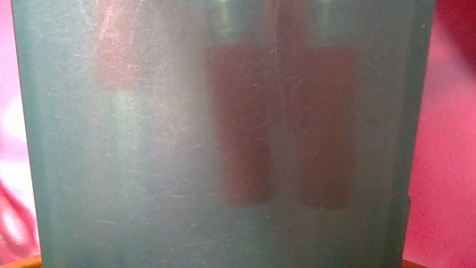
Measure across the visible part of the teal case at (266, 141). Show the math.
True size ≈ 6.7 cm
Edge pixels: (28, 141), (414, 141)
Size in the image = 414 − 28 = 386 px
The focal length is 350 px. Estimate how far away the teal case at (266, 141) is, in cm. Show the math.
Distance = focal length × true size / size in the image = 350 × 6.7 / 386 = 6.1 cm
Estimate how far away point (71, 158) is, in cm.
6.0
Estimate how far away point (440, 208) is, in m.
0.16
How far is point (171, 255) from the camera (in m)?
0.06
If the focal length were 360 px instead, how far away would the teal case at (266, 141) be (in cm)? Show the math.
Distance = focal length × true size / size in the image = 360 × 6.7 / 386 = 6.2 cm
